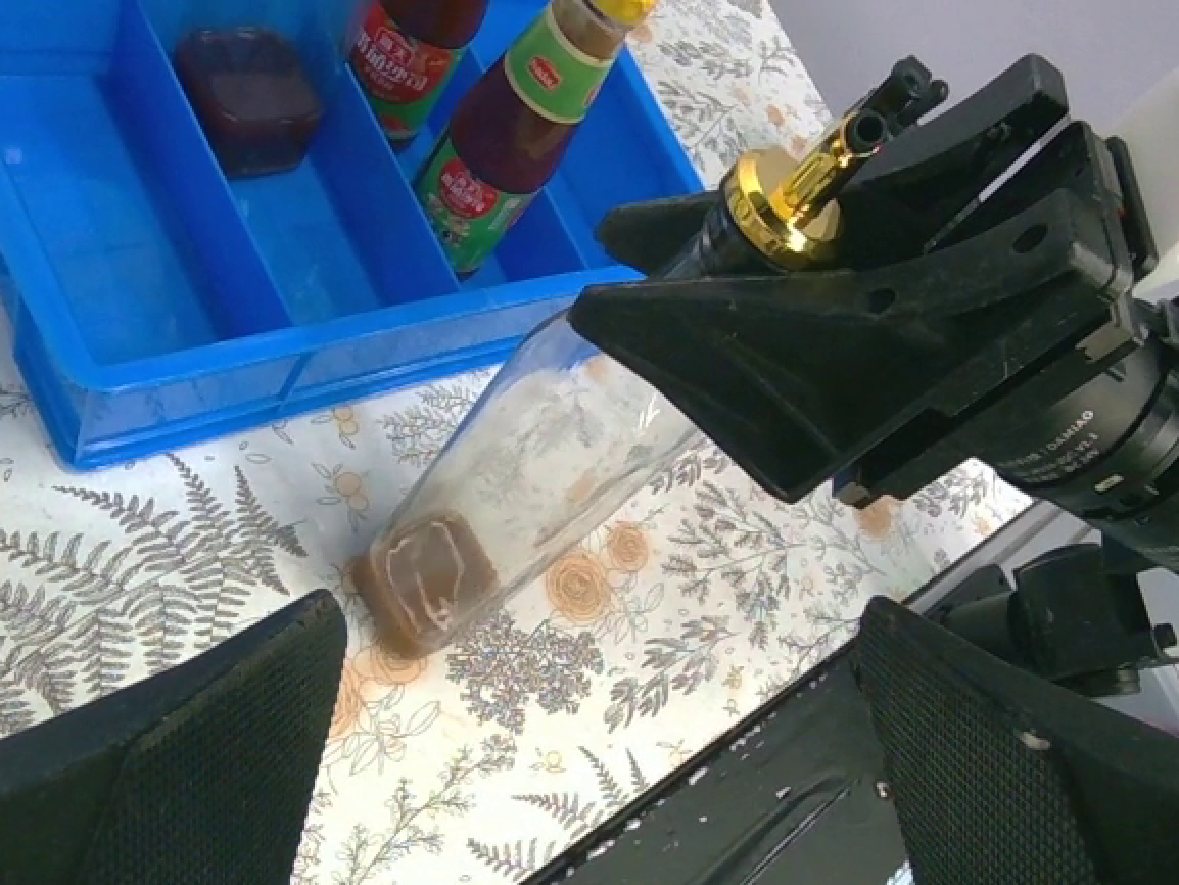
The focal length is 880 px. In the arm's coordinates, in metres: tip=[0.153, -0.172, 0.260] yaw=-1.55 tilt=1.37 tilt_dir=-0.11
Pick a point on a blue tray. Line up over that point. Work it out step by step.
Blue tray: pixel (225, 305)
Going straight down, the gripper lands at: (263, 788)
Gap right in the picture ≈ -0.056 m
Gap up in the picture ≈ 0.198 m
Picture right, in the arm's axes = (cos(yaw), sin(yaw)) = (cos(-1.55), sin(-1.55)) = (0.021, -1.000)
Picture up, in the arm's axes = (-sin(yaw), cos(yaw)) = (1.000, 0.021)
Move = gap right × picture right + gap up × picture up = -0.056 × (0.021, -1.000) + 0.198 × (1.000, 0.021) = (0.197, 0.060) m
New position = tip + move = (0.153, -0.172) + (0.197, 0.060) = (0.350, -0.112) m
Length of the move = √(0.197² + 0.060²) = 0.206 m
Lined up before moving (within 0.02 m)? 0.206 ≥ 0.02, so no
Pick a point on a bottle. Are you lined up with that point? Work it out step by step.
Bottle: pixel (393, 60)
Going straight down, the gripper lands at: (263, 788)
Gap right in the picture ≈ -0.014 m (as if seen from straight overhead; perspective puts the point's pixel right of the landing spot)
Gap up in the picture ≈ 0.326 m
Picture right, in the arm's axes = (cos(yaw), sin(yaw)) = (cos(-1.55), sin(-1.55)) = (0.021, -1.000)
Picture up, in the arm's axes = (-sin(yaw), cos(yaw)) = (1.000, 0.021)
Move = gap right × picture right + gap up × picture up = -0.014 × (0.021, -1.000) + 0.326 × (1.000, 0.021) = (0.326, 0.021) m
New position = tip + move = (0.153, -0.172) + (0.326, 0.021) = (0.479, -0.151) m
Length of the move = √(0.326² + 0.021²) = 0.327 m
Lined up (within 0.02 m)? 0.327 ≥ 0.02, so no
